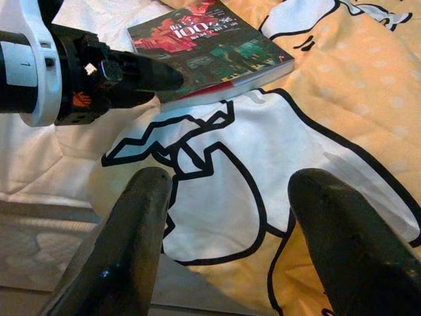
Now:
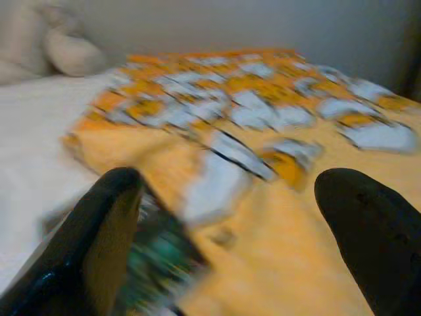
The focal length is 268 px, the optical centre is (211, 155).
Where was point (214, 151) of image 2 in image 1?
out of view
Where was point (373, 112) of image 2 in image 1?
out of view
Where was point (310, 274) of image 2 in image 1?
[389, 65]
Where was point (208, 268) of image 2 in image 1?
[291, 59]
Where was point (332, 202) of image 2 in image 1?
on the gripper
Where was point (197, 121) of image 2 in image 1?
out of view
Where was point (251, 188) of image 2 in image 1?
[336, 12]
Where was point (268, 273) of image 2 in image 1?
[349, 63]
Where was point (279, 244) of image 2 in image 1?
[361, 49]
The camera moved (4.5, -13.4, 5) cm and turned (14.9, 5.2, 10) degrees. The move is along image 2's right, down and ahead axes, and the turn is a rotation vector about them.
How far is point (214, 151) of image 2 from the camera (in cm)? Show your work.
Same point in image 1: out of view, so can't triangulate
Depth ≈ 35.2 cm
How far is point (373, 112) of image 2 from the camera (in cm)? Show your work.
Same point in image 1: out of view, so can't triangulate
Depth ≈ 55.7 cm
